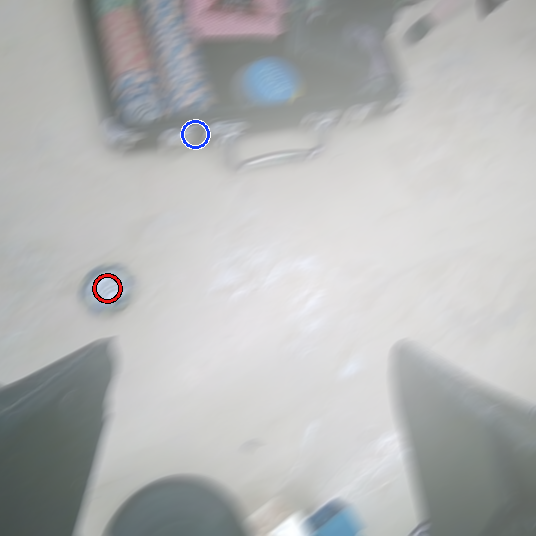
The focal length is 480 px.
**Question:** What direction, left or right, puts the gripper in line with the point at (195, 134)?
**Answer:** left

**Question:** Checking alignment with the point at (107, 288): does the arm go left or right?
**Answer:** left

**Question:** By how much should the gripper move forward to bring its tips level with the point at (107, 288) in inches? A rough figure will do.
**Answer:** 7

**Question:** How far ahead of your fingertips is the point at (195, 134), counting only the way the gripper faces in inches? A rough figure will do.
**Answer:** 12

